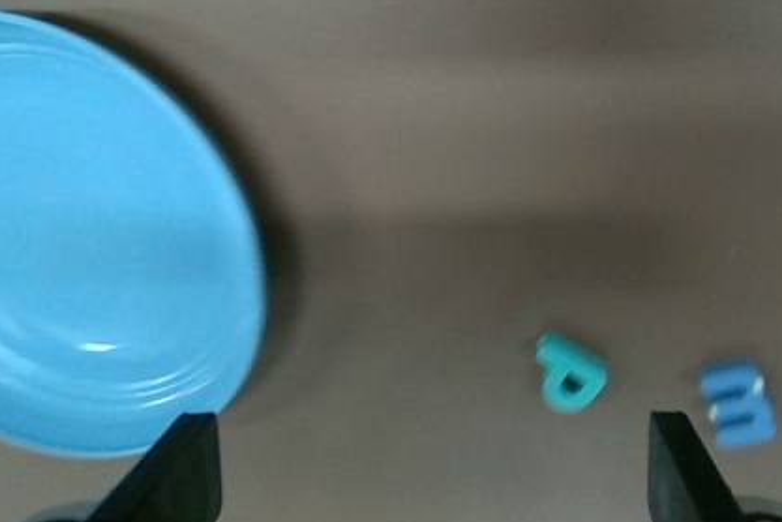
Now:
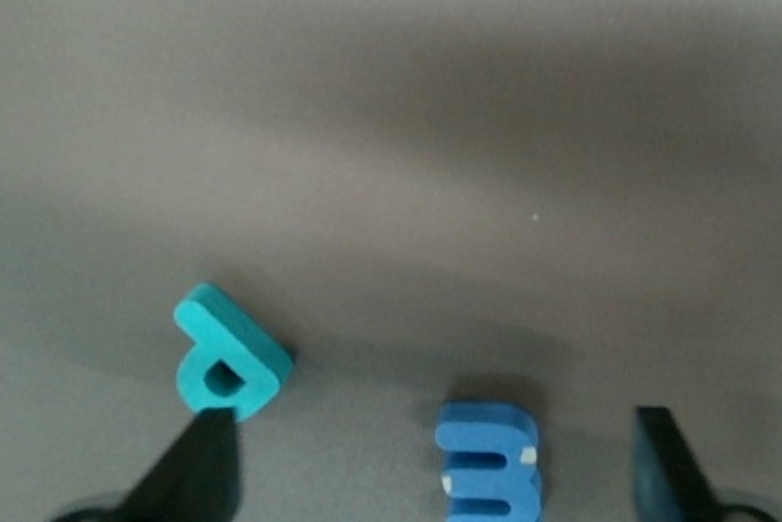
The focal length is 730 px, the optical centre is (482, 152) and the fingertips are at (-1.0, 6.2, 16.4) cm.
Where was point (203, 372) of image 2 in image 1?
[558, 385]
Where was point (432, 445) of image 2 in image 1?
[698, 394]
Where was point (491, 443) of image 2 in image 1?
[734, 382]
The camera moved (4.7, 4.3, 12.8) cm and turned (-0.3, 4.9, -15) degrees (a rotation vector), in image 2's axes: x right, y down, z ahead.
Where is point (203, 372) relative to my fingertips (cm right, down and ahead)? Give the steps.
In image 1: (558, 385)
Lens distortion: small
Without the rotation = (558, 385) rotated by (0.3, -4.9, 15) degrees = (434, 384)
Parallax in x = 434 - 203 = 231 px
Pixels from centre = 434 - 482 = -48 px
Depth = (focal length * move right - pixels from centre * move ahead) / parallax = (730 * 4.7 - (-48) * 12.8) / 231 = (3431 - (-614.4)) / 231 = 4045.4 / 231 = 17.5 cm
Right of the camera = (x - centre x) * depth / focal length = (203 - 482) * 17.5 / 730 = -6.7 cm
Down from the camera = (y - centre y) * depth / focal length = (372 - 152) * 17.5 / 730 = 5.3 cm
From the fingertips = (right, down, depth) - fingertips = (-6.7, 5.3, 17.5) - (-1.0, 6.2, 16.4) = (-5.7, -0.9, 1.1) cm
Between the fingers? no
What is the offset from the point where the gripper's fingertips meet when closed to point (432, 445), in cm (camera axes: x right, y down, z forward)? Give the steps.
In image 1: (698, 394)
Lens distortion: small
Without the rotation = (698, 394) rotated by (0.3, -4.9, 15) degrees = (564, 424)
Parallax in x = 564 - 432 = 132 px
Pixels from centre = 564 - 482 = 82 px
Depth = (focal length * move right - pixels from centre * move ahead) / parallax = (730 * 4.7 - 82 * 12.8) / 132 = (3431 - 1049.6) / 132 = 2381.4 / 132 = 18.0 cm
Right of the camera = (x - centre x) * depth / focal length = (432 - 482) * 18.0 / 730 = -1.2 cm
Down from the camera = (y - centre y) * depth / focal length = (445 - 152) * 18.0 / 730 = 7.2 cm
From the fingertips = (right, down, depth) - fingertips = (-1.2, 7.2, 18.0) - (-1.0, 6.2, 16.4) = (-0.2, 1.0, 1.6) cm
Between the fingers? maybe
